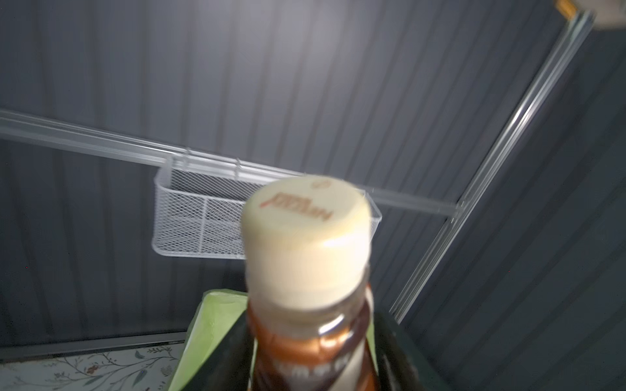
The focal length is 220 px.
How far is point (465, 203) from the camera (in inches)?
26.18

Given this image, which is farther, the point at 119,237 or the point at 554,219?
the point at 554,219

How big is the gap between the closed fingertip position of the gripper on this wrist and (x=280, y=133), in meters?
0.373

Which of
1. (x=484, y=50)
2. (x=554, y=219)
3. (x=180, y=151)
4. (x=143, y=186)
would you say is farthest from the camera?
(x=554, y=219)

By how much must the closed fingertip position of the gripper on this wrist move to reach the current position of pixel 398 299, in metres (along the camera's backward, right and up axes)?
(-0.751, 0.330, -0.321)

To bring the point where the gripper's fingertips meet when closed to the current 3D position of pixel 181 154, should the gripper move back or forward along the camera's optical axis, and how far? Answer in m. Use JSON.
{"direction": "forward", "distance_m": 0.276}

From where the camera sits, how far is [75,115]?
32.5 centimetres

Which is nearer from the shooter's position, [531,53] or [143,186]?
[143,186]

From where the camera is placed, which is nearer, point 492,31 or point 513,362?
point 492,31

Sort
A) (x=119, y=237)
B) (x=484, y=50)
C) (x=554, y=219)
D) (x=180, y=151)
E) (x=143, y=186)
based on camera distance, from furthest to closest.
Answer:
(x=554, y=219), (x=484, y=50), (x=119, y=237), (x=143, y=186), (x=180, y=151)

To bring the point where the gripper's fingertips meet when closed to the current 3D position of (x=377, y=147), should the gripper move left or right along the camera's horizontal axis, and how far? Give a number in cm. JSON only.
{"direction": "right", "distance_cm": 14.6}

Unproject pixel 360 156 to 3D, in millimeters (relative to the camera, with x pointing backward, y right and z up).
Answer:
(-500, 107, 83)

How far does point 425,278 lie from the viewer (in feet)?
2.552

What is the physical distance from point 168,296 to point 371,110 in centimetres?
61.7

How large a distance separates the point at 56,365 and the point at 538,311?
104.8cm

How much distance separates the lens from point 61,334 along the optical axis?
491mm

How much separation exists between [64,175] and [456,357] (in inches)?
39.61

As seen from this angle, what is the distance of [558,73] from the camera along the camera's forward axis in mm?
524

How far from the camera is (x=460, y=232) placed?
2.274 feet

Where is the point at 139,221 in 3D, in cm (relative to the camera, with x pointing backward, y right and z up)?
(-42.5, -33.7, -4.6)

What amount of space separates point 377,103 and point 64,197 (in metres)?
0.586

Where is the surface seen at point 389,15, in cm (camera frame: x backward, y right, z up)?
(-38.2, 13.3, 29.4)

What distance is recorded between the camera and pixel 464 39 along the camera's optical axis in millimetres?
442

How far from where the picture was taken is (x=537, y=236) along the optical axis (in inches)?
20.74

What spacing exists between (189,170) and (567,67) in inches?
33.79

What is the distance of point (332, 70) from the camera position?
398 mm

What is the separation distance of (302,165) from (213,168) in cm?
17.5
